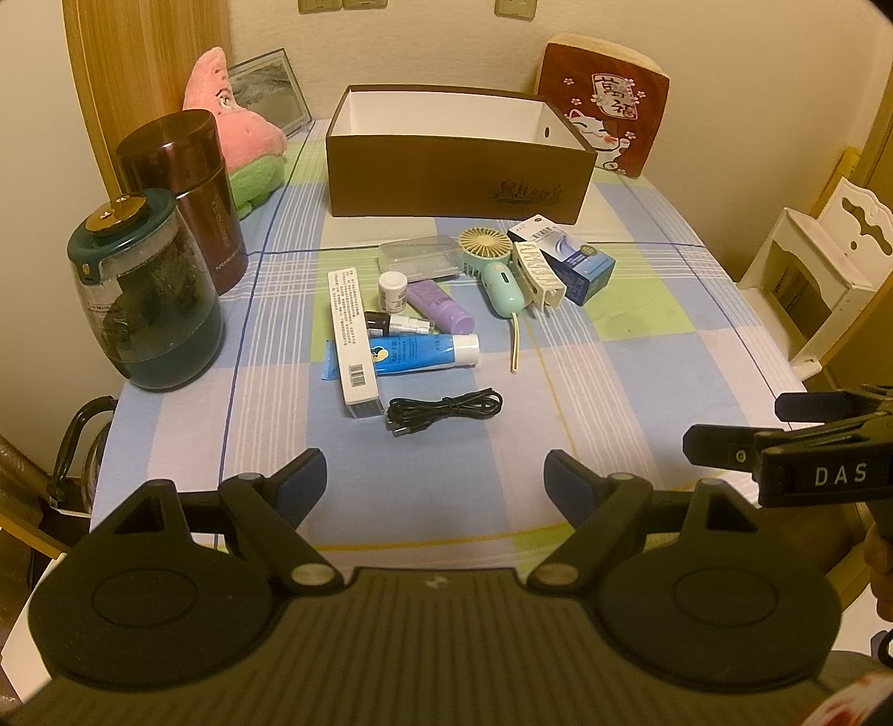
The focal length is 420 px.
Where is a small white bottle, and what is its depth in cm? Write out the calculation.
Pixel: (392, 291)
Endpoints: (392, 271), (392, 314)
Span in the image = 314 - 271 = 43 px
Real span ~ 4.1 cm
Distance = focal length * real span / span in the image = 420 * 4.1 / 43 = 40.0 cm
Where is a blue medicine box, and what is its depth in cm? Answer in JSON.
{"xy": [570, 260], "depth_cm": 43.5}
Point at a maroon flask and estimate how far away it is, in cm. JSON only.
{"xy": [190, 196], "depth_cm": 32.2}
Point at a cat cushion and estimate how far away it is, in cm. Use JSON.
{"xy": [609, 106], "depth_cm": 59.3}
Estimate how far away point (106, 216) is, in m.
0.233
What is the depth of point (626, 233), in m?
0.556
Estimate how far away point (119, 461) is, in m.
0.283
